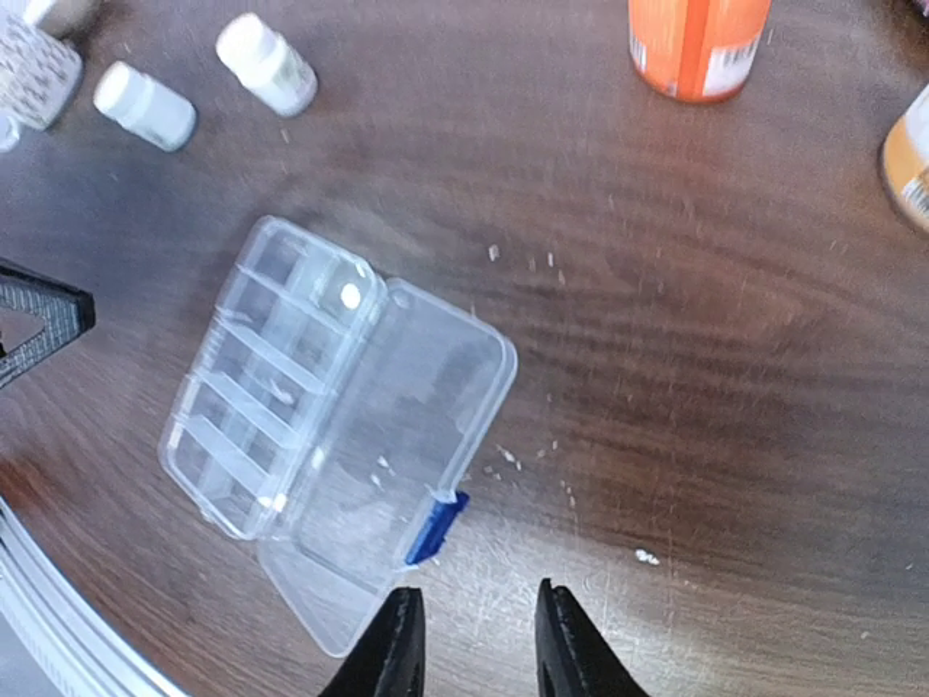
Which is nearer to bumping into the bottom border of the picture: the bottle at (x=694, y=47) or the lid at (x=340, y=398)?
the lid

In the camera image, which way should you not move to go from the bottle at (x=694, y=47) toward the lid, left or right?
right

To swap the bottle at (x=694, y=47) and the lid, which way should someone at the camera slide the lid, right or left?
right

